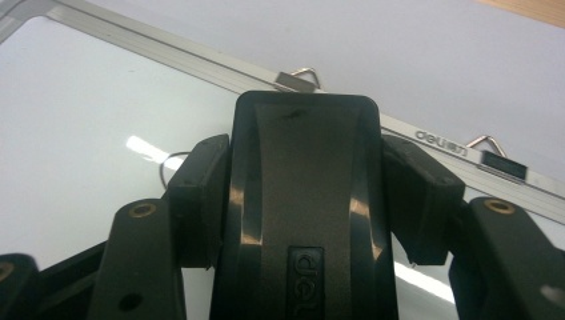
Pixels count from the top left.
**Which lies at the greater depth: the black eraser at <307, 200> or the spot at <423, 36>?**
The farther one is the spot at <423, 36>.

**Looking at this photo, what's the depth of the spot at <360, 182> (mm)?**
Close to 86 mm.

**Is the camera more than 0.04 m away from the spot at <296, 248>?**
yes

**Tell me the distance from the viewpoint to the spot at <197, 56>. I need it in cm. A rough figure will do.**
It's about 14 cm away.

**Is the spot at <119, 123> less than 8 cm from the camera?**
no

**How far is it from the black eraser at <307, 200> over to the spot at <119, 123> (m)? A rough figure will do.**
I get 0.09 m.

